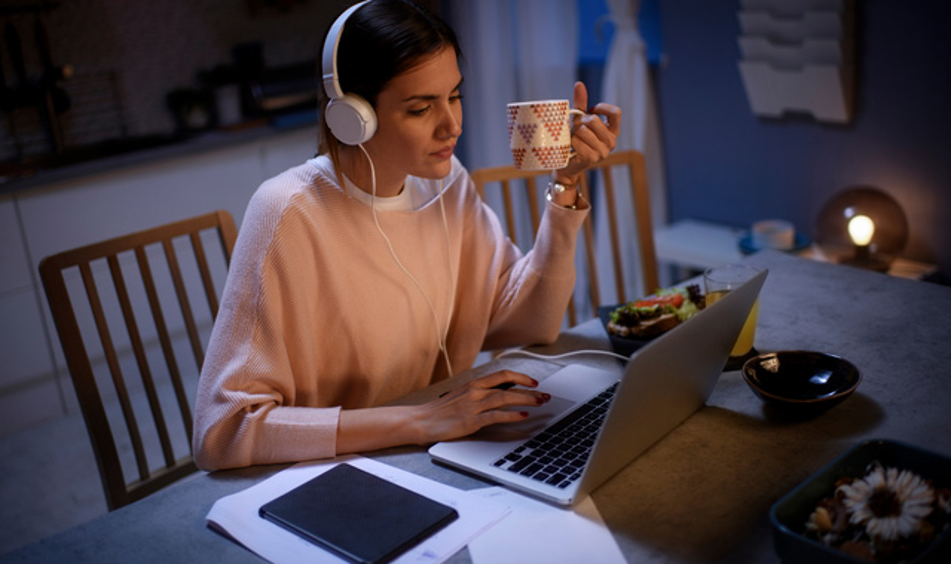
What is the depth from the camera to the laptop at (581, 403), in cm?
104.0
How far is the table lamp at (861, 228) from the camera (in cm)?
260.9
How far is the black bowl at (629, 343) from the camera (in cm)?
133.0
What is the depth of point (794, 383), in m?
1.188
